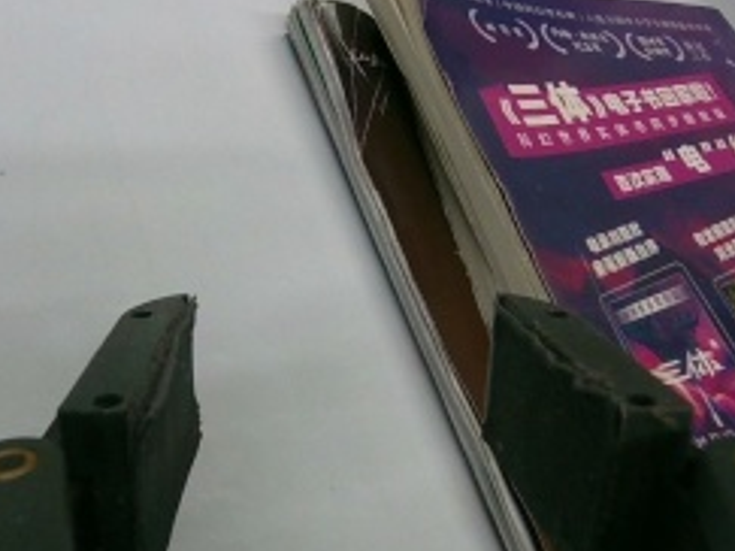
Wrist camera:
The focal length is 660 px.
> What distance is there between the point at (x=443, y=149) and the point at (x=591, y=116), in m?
0.060 m
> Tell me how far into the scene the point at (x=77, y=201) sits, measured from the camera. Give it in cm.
15.0 cm
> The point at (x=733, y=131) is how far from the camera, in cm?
25.5 cm
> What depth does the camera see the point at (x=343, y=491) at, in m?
0.142 m
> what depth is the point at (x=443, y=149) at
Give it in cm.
18.9 cm
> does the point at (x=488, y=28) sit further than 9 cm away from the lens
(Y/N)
Y
